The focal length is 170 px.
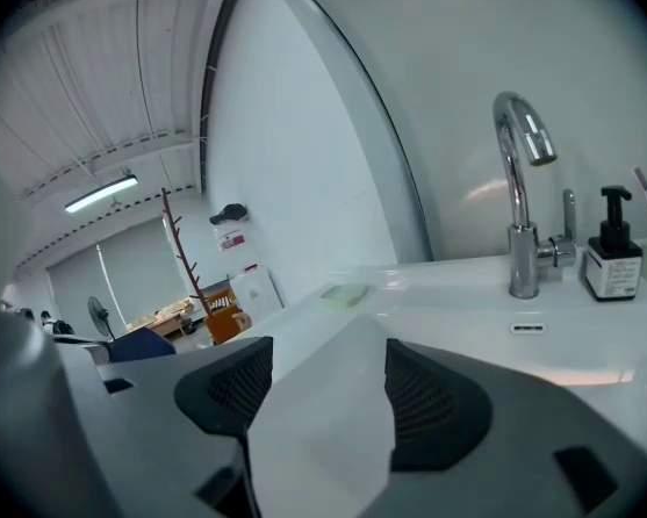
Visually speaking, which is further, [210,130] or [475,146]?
[210,130]

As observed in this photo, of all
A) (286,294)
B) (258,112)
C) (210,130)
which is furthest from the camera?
(210,130)

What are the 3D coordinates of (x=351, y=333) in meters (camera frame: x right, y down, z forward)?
(0.057, 0.156, 0.346)

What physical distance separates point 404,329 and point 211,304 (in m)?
3.497

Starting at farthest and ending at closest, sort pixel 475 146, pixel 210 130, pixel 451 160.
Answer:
pixel 210 130 > pixel 451 160 > pixel 475 146

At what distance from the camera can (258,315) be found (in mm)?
1259

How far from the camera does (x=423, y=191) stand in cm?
43.8

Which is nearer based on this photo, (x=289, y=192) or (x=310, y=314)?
(x=310, y=314)

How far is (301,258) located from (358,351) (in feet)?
1.863

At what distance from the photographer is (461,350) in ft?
0.776

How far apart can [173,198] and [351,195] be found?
4492mm

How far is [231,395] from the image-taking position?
0.058m

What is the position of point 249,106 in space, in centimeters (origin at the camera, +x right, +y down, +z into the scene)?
(-41.3, -83.1, 73.0)

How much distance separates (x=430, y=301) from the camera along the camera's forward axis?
0.299 meters

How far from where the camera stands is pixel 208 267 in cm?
359.1

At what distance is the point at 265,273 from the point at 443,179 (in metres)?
1.244

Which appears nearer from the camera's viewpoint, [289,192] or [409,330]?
[409,330]

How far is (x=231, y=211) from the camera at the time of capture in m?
1.209

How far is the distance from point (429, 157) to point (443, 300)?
37.3 centimetres

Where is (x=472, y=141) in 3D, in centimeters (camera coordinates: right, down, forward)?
(35.2, -28.0, 28.8)

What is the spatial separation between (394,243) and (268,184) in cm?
70.9

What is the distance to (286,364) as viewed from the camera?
294 mm

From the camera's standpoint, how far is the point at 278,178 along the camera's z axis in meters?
0.742
